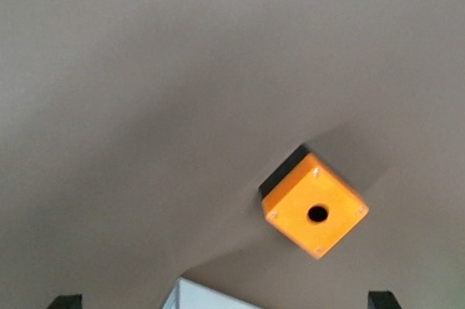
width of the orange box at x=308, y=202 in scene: 9.6 centimetres.
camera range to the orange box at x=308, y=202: 46.6 centimetres.
